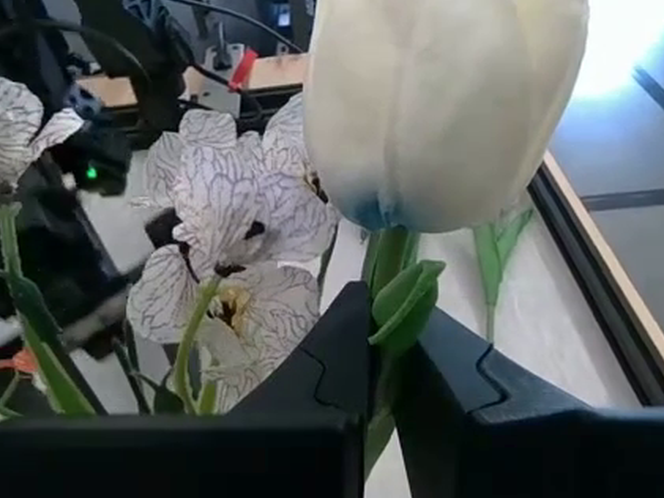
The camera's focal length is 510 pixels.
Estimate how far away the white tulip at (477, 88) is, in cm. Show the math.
Real span ≈ 4.1 cm
Edge pixels: (305, 88), (573, 88)
Span in the image = 573 - 305 = 268 px
Depth = focal length · real span / span in the image = 510 · 4.1 / 268 = 7.8 cm
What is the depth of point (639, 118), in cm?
189.2
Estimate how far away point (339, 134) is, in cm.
8.0
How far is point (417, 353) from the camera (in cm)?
7.9
